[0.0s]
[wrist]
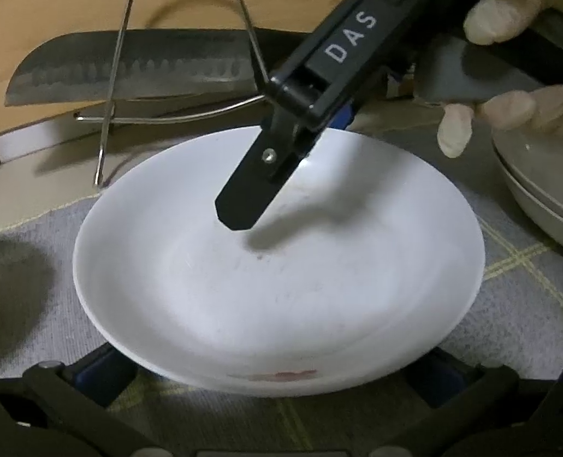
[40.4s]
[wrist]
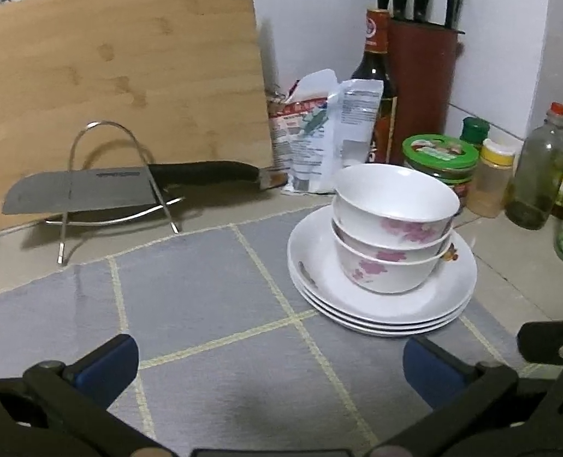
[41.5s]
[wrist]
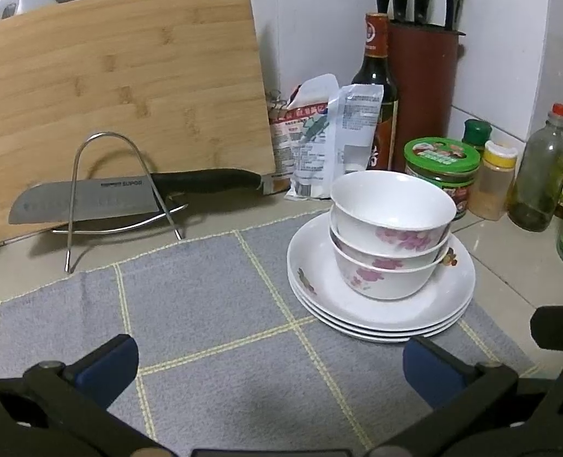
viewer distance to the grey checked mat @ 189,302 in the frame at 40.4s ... 37.0 centimeters
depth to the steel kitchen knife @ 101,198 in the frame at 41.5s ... 41.5 centimeters
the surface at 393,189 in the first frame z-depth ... 19.9 centimeters
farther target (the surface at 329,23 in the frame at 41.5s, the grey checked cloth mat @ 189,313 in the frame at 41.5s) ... the surface at 329,23 in the frame at 41.5s
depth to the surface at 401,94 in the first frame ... 38.0 centimeters
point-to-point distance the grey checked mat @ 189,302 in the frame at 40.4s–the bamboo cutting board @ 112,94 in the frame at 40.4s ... 23.5 centimeters
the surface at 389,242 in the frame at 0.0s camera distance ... 18.6 centimeters
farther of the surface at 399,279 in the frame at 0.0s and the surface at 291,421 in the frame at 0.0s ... the surface at 399,279 in the frame at 0.0s
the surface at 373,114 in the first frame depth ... 34.5 centimeters
